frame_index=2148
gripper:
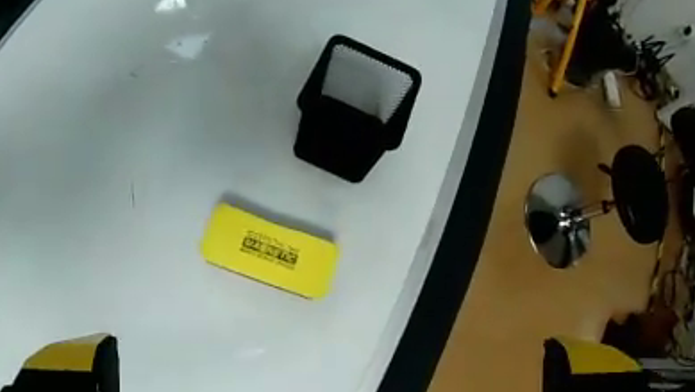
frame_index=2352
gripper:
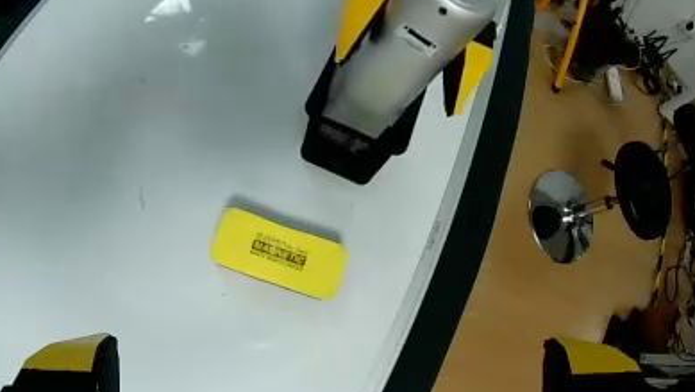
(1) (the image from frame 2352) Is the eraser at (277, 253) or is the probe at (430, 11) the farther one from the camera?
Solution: the eraser
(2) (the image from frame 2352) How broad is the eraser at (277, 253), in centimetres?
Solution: 5.0 cm
